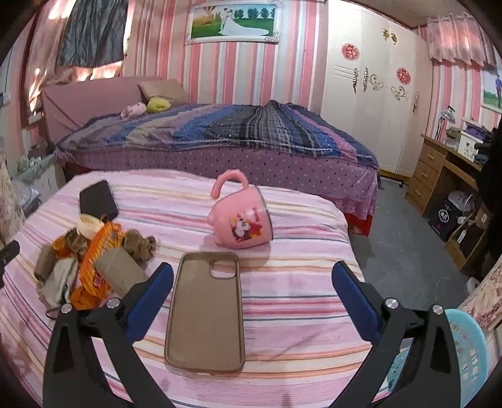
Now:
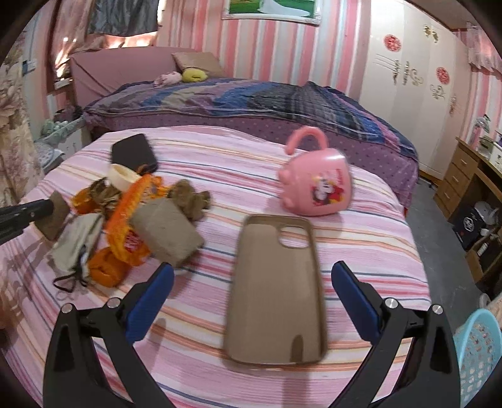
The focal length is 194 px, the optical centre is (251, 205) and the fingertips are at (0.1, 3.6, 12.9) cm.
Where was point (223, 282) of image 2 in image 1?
[165, 308]
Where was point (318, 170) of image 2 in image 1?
[236, 211]
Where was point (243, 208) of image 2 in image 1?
[183, 247]
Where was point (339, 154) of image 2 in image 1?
[256, 193]
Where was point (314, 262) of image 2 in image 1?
[237, 291]
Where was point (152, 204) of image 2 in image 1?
[110, 252]
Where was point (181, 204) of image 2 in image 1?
[131, 250]
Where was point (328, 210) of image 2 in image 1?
[255, 242]
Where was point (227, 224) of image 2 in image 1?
[170, 261]
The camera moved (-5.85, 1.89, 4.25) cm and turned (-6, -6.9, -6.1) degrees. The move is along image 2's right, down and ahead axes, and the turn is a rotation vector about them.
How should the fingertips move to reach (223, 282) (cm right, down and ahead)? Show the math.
Same point in image 1: (165, 308)
Lens distortion: too large to triangulate
Estimated depth: about 15.3 cm
Right of the camera: about -2.3 cm
Down from the camera: about 6.5 cm
Offset = (right, down, depth) - fingertips = (-2.3, 6.5, 15.3) - (0.1, 3.6, 12.9) = (-2.4, 2.9, 2.4) cm
Between the fingers? no
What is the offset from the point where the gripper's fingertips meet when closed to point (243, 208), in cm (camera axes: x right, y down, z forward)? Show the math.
Same point in image 1: (183, 247)
Lens distortion: too large to triangulate
Estimated depth: about 22.6 cm
Right of the camera = (x - centre x) * depth / focal length = (243 - 251) * 22.6 / 194 = -0.9 cm
Down from the camera = (y - centre y) * depth / focal length = (208 - 205) * 22.6 / 194 = 0.3 cm
Offset = (right, down, depth) - fingertips = (-0.9, 0.3, 22.6) - (0.1, 3.6, 12.9) = (-1.0, -3.3, 9.7) cm
Between the fingers? no
